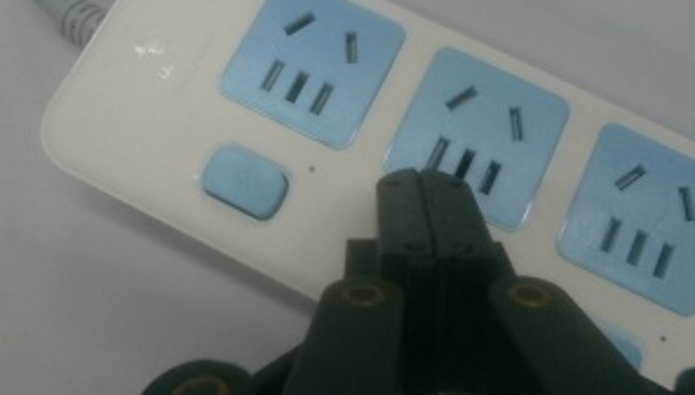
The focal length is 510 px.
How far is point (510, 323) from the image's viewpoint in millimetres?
65

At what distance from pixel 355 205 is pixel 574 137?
52 mm

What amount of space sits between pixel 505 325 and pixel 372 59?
0.073 meters

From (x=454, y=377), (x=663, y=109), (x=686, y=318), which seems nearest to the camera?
(x=454, y=377)

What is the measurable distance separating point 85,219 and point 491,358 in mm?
118

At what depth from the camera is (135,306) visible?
13.9 cm

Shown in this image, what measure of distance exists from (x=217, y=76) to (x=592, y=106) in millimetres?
87

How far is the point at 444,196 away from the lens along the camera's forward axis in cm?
8.6

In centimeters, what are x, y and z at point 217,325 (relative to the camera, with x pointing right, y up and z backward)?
(-3.4, -3.4, -13.8)

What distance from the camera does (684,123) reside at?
14.4 centimetres

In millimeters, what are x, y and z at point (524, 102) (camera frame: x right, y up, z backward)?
(41, 22, -114)

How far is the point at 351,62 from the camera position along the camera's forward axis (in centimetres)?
11.7

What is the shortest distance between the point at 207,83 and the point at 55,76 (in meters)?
0.062

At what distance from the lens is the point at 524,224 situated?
0.360ft

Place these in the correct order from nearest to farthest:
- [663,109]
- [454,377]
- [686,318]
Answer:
[454,377] < [686,318] < [663,109]

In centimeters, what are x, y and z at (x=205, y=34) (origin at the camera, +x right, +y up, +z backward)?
(-3.3, 3.8, -12.0)

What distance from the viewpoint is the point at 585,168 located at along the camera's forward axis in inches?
4.38

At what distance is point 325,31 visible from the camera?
11.8 centimetres

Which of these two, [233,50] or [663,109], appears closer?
[233,50]

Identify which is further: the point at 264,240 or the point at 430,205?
the point at 264,240

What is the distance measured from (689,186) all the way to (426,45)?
67 mm

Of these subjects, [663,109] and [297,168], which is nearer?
[297,168]

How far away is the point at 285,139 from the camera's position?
0.115 meters
